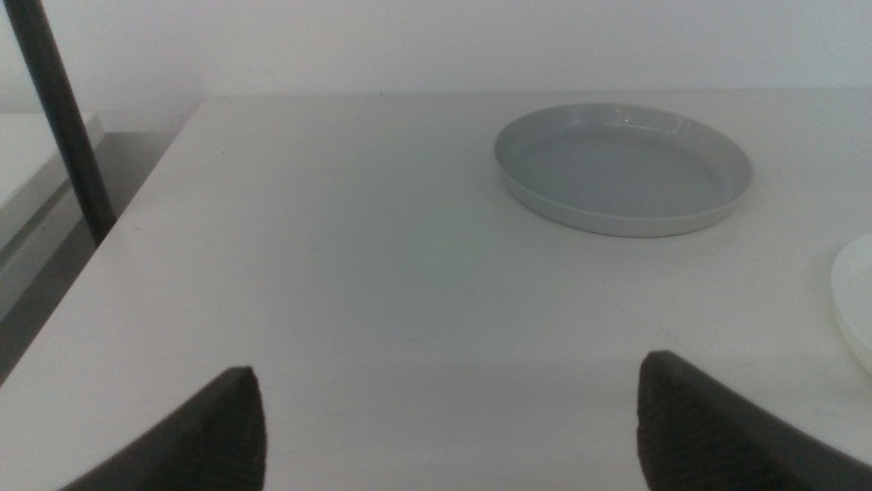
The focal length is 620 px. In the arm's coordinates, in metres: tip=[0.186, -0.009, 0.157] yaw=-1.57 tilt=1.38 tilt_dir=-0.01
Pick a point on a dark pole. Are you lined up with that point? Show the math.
Dark pole: at (61, 116)
Going straight down, the gripper lands: below the image
Error right in the image ≈ -0.240 m
Error up in the image ≈ 0.301 m
Image right, in the arm's axes = (cos(yaw), sin(yaw)) = (cos(-1.57), sin(-1.57)) = (0.001, -1.000)
Image up, in the arm's axes = (-sin(yaw), cos(yaw)) = (1.000, 0.001)
Move = error right · image right + error up · image up = -0.240 · (0.001, -1.000) + 0.301 · (1.000, 0.001) = (0.301, 0.240) m
Goal = tip + move = (0.186, -0.009) + (0.301, 0.240) = (0.487, 0.231) m
Distance to move = √(0.301² + 0.240²) = 0.385 m
Lined up (within 0.02 m)? 0.385 ≥ 0.02, so no
